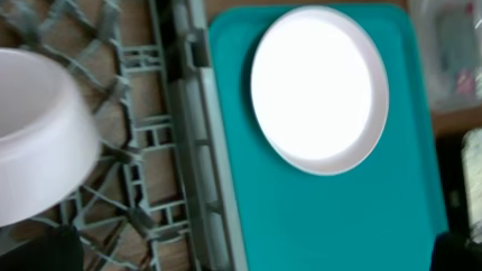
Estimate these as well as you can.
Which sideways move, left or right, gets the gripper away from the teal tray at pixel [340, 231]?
left

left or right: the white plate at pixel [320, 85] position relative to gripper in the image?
right

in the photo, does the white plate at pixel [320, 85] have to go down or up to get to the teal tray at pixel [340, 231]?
down

